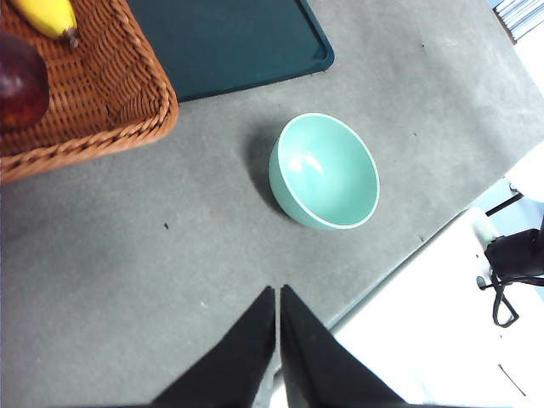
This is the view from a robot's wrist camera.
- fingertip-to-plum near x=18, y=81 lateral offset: Left: 6.4 in.
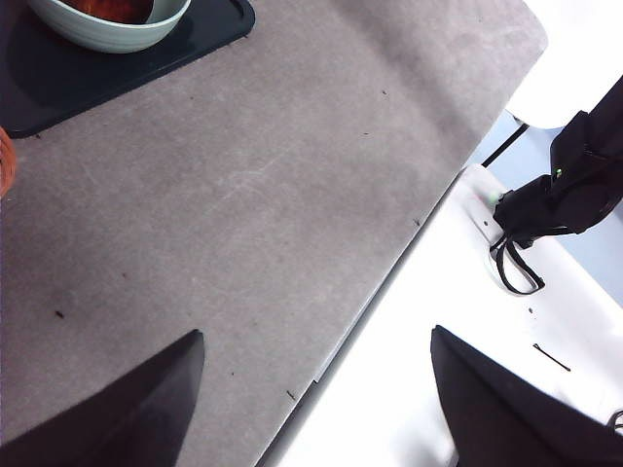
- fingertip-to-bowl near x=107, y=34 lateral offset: Left: 5.7 in.
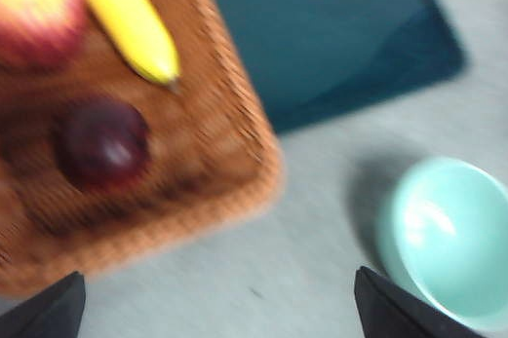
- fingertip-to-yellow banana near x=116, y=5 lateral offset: Left: 2.9 in.
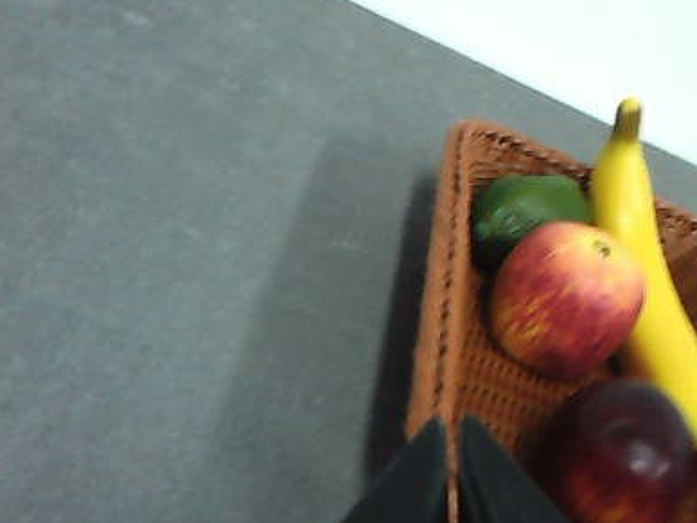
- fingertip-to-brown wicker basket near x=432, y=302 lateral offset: Left: 0.4 in.
